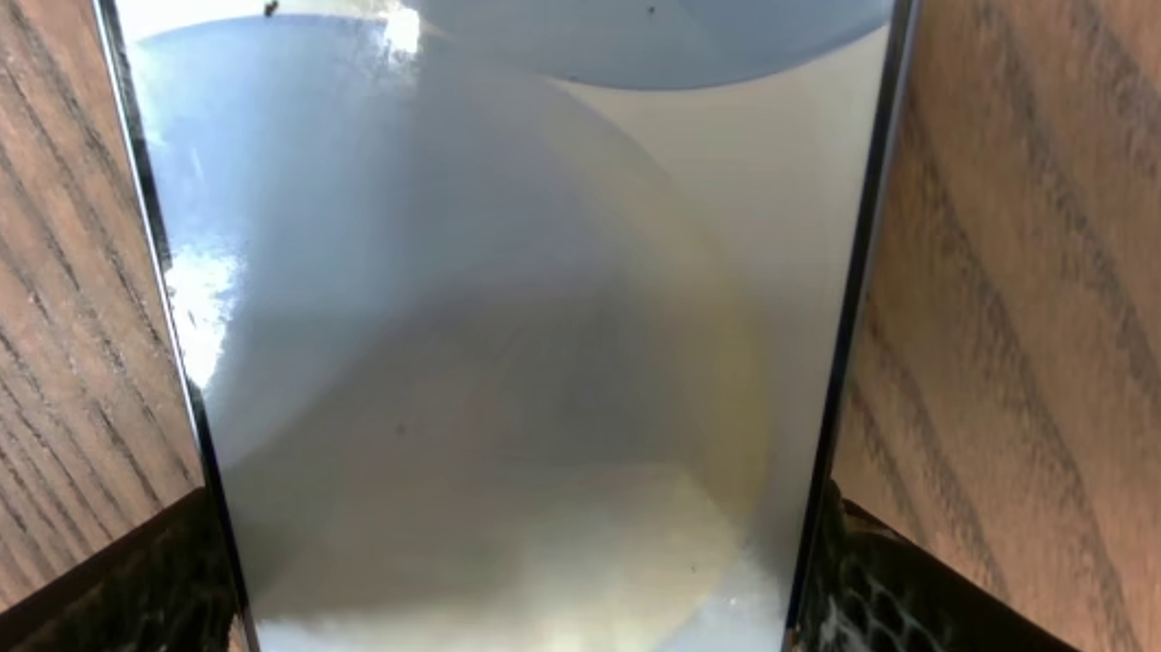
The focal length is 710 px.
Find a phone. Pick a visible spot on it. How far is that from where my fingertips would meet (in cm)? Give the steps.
Where the fingertips would meet: at (527, 531), depth ≈ 9.5 cm
Phone: at (513, 323), depth ≈ 7.2 cm
Ahead = object depth - fingertip depth = 7.2 - 9.5 = -2.3 cm
Right of the fingertips ≈ -0.1 cm
Down from the fingertips ≈ -2.9 cm
Distance = √(ahead² + right² + down²) = √((-2.3)² + (-0.1)² + (-2.9)²) = 3.7 cm
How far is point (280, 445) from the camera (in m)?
0.08
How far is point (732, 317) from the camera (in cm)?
7.1
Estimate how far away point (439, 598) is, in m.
0.08
